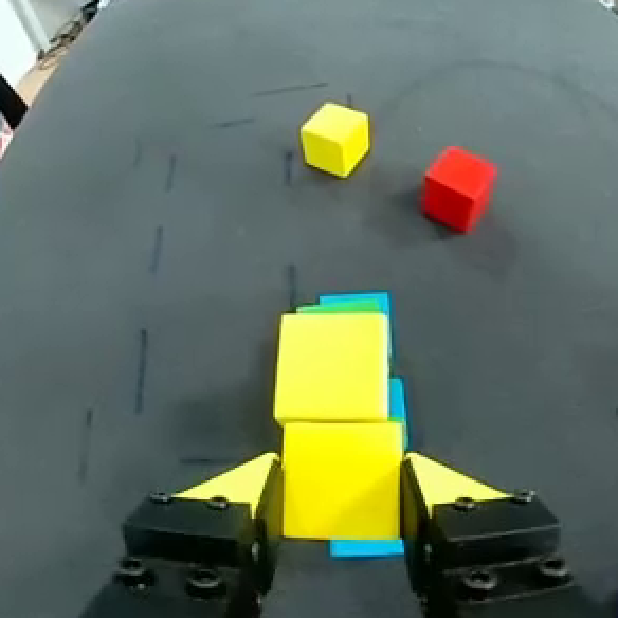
Query: If a printer prints this photo starting from its top edge, which of the small yellow cube seen at (x=331, y=354) or the red cube seen at (x=458, y=185) gets printed first?
a: the red cube
b: the small yellow cube
Result: a
Query: Where should a robot be, left or right of the red cube seen at (x=458, y=185), to push it away from the side edge of the picture it's nearest?
a: left
b: right
Result: b
Query: One person says the red cube seen at (x=458, y=185) is left of the small yellow cube seen at (x=331, y=354) in the camera view; another says right. Which word did the correct person use: right or left?
a: right
b: left
Result: a
Query: Suppose you tipped the photo onto its side so its top edge faced right. Which of the small yellow cube seen at (x=331, y=354) or the red cube seen at (x=458, y=185) would sit nearer the left edge?
a: the small yellow cube
b: the red cube
Result: a
